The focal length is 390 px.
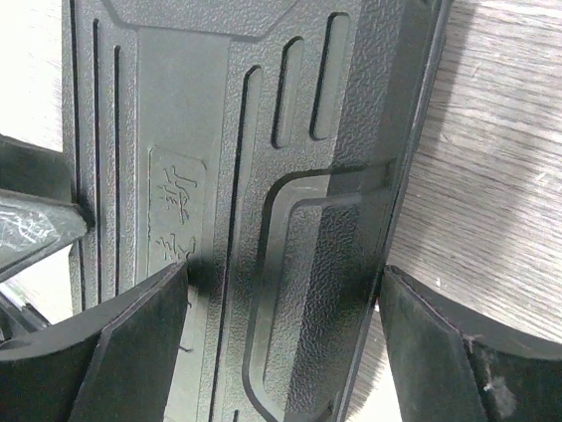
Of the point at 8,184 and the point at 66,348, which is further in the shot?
the point at 8,184

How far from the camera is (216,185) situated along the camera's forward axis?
12.7 cm

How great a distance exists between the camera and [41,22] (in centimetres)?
27.1

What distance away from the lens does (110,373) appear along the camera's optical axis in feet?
0.273

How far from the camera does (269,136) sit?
0.114 metres

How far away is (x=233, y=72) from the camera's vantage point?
11.8 cm

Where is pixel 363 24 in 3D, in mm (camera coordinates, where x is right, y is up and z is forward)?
(20, 45, 94)

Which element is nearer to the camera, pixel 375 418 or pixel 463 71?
pixel 463 71

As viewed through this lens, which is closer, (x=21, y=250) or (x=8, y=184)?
(x=21, y=250)

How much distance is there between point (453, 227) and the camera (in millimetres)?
139

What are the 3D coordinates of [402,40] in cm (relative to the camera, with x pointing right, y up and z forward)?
(3.0, 4.1, 9.6)

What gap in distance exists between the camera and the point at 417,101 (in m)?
0.108

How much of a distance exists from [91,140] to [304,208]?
4.35 inches

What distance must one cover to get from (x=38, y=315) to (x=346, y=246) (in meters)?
0.374

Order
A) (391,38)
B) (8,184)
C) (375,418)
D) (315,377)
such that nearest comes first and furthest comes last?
1. (391,38)
2. (315,377)
3. (375,418)
4. (8,184)

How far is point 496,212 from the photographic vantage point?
0.130 m

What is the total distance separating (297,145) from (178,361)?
99mm

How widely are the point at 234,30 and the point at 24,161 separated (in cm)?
18.8

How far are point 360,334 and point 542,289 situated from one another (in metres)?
0.064

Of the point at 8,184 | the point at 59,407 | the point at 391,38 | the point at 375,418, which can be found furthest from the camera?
the point at 8,184

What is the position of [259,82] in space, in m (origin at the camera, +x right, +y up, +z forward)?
(-0.006, 0.037, 0.113)

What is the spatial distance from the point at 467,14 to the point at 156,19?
10.1 cm

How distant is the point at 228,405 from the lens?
0.138m
